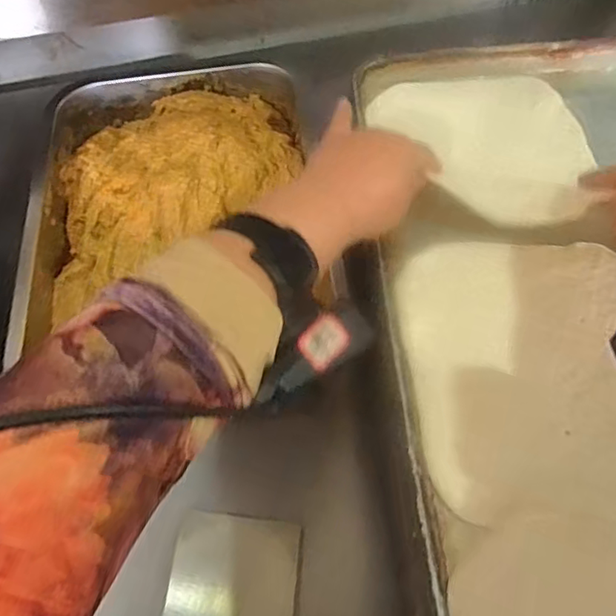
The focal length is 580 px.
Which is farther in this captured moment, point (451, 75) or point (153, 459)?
point (451, 75)

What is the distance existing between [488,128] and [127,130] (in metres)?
0.35

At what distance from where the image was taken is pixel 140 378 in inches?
9.79

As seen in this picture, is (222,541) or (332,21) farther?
(332,21)

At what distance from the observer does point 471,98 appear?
52.7cm

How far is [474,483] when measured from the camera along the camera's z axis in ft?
1.24

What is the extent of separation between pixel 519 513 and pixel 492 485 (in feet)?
0.07

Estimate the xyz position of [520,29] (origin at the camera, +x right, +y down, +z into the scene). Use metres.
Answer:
(0.339, -0.445, 0.884)

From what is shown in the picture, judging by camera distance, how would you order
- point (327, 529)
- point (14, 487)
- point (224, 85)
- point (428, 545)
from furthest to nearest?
point (327, 529)
point (224, 85)
point (428, 545)
point (14, 487)

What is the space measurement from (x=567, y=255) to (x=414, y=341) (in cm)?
14.2

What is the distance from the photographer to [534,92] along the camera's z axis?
0.52 metres

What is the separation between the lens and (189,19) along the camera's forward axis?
2.589 ft

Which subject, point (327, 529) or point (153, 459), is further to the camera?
point (327, 529)

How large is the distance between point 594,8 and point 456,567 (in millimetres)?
882

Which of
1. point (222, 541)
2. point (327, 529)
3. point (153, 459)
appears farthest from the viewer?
point (327, 529)

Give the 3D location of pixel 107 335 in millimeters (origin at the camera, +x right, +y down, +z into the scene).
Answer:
(-87, 11, 252)

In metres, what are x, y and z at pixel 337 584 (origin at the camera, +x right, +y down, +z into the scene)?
(0.028, 0.277, 0.651)

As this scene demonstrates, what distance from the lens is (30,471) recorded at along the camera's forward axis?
21.5cm

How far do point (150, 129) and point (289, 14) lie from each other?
1.314 ft

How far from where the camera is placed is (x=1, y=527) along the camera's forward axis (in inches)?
8.09

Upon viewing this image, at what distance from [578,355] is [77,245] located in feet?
1.41

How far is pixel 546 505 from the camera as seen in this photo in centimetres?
37.5

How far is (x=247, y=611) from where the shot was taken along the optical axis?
490mm
